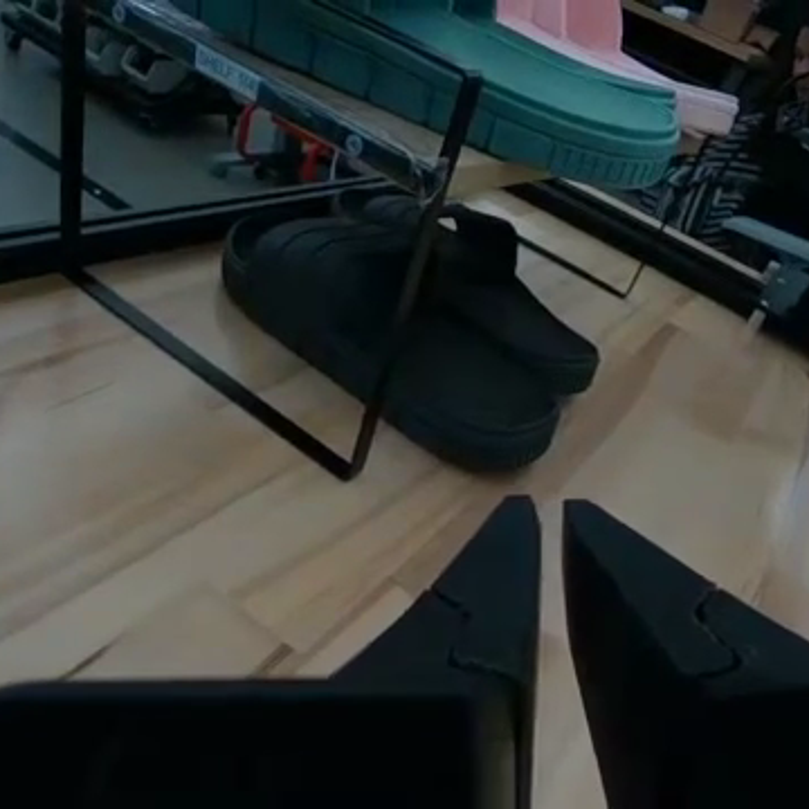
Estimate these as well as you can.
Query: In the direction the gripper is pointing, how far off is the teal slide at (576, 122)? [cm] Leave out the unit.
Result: 20.3
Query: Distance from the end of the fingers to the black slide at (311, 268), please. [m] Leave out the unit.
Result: 0.328
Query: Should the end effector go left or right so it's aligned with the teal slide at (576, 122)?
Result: right
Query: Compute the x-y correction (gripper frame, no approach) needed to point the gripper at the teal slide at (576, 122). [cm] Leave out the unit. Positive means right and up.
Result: [2.5, 6.4]
